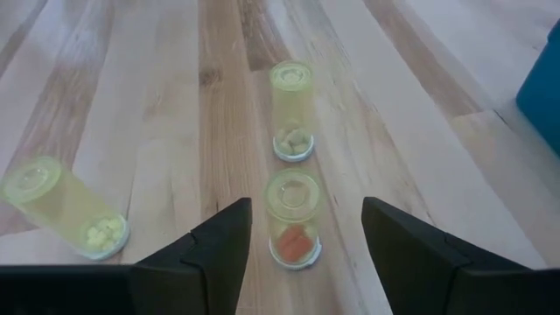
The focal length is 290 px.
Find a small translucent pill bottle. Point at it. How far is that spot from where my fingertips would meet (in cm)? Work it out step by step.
Where the fingertips would meet: at (308, 207), depth ≈ 10.9 cm
Small translucent pill bottle: at (41, 187), depth ≈ 11.5 cm
Forward = object depth - fingertip depth = 11.5 - 10.9 = 0.6 cm
Right of the fingertips ≈ -10.8 cm
Down from the fingertips ≈ -0.7 cm
Straight-line distance = √(forward² + right² + down²) = √(0.6² + (-10.8)² + (-0.7)²) = 10.8 cm
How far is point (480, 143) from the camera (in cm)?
18.9
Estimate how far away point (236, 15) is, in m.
0.295
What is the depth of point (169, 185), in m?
0.181
